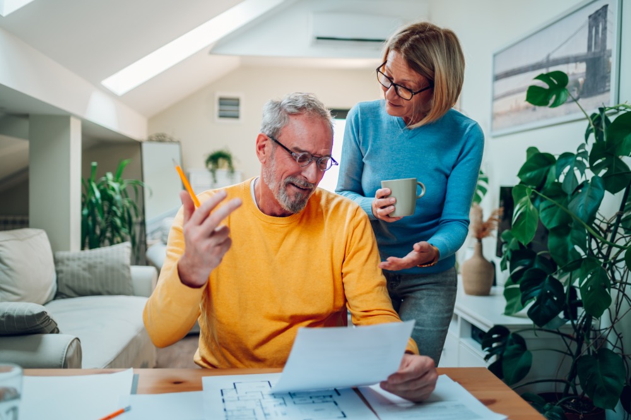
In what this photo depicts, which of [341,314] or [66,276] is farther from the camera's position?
[66,276]

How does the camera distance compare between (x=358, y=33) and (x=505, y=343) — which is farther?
(x=358, y=33)

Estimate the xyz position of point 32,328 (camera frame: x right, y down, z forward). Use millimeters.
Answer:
(-1092, 458, 1952)

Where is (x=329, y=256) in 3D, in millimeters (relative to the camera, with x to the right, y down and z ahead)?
(34, 110, 1212)

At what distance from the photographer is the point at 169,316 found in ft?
3.11

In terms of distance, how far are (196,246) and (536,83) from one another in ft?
9.19

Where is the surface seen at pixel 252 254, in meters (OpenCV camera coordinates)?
(-0.15, 0.10, 1.18)

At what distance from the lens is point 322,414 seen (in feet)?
2.47

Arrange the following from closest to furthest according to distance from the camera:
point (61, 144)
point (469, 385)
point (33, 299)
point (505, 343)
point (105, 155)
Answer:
point (469, 385)
point (505, 343)
point (33, 299)
point (61, 144)
point (105, 155)

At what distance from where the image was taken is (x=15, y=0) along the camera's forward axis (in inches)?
98.7

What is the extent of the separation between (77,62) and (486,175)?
2.95m

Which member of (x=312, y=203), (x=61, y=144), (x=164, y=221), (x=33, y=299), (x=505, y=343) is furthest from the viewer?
(x=164, y=221)

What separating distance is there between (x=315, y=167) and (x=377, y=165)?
0.37 metres

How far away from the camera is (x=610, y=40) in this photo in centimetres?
232

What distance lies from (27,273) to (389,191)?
237 cm

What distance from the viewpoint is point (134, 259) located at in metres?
5.17

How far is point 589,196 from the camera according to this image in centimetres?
187

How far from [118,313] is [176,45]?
116 inches

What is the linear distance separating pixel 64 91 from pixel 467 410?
11.2 ft

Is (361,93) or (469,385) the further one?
(361,93)

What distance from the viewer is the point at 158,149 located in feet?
19.4

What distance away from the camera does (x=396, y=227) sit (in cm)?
151

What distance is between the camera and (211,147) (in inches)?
257
